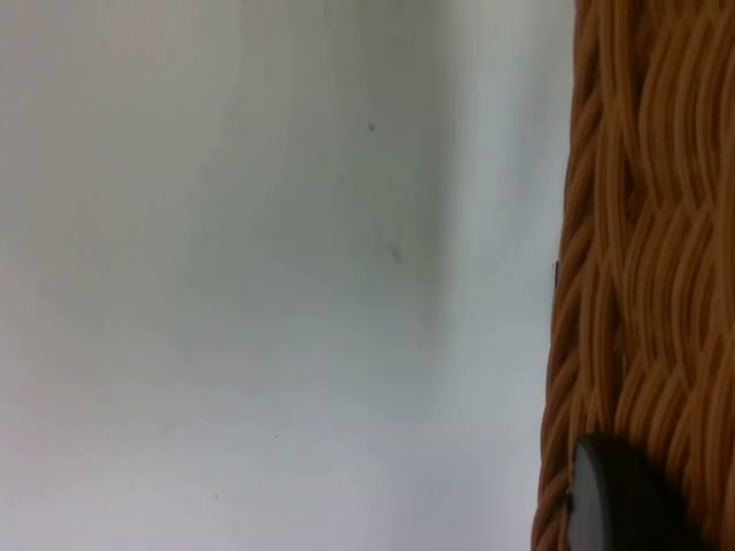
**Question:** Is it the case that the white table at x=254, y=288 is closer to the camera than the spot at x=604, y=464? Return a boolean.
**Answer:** False

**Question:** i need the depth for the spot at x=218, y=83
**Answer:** Approx. 0.280 meters.

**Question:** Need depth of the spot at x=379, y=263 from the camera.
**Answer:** Approx. 0.330 meters.

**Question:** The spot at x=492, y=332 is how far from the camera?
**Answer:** Approx. 0.374 meters.

